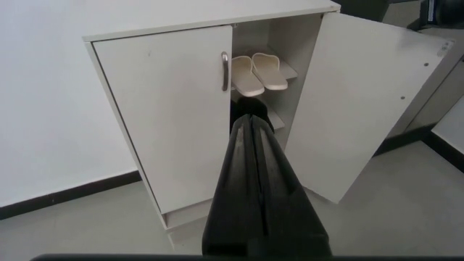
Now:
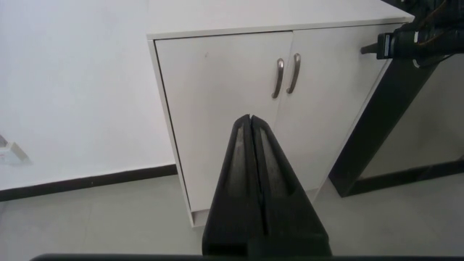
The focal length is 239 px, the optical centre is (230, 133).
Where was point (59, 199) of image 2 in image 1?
[17, 222]
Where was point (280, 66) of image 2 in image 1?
[225, 59]
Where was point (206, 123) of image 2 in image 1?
[161, 122]
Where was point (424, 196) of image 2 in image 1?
[379, 170]
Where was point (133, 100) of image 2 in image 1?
[87, 108]
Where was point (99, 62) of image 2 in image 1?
[43, 71]
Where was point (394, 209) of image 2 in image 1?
[355, 186]
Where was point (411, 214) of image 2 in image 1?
[370, 188]
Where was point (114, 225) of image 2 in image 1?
[82, 240]
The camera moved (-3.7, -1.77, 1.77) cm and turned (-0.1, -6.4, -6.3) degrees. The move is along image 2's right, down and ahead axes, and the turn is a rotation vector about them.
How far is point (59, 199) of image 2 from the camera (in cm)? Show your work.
Same point in image 1: (17, 222)
Lens distortion: small
Without the rotation = (17, 222) rotated by (0.1, 6.4, 6.3) degrees = (53, 193)
Parallax in x = 53 - 59 = -6 px, too small to triangulate
Depth: about 98.0 cm
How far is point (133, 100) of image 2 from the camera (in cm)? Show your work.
Same point in image 1: (87, 108)
Lens distortion: small
Without the rotation = (87, 108) rotated by (0.1, 6.4, 6.3) degrees = (124, 96)
Parallax in x = 124 - 133 = -9 px, too small to triangulate
Depth: about 76.8 cm
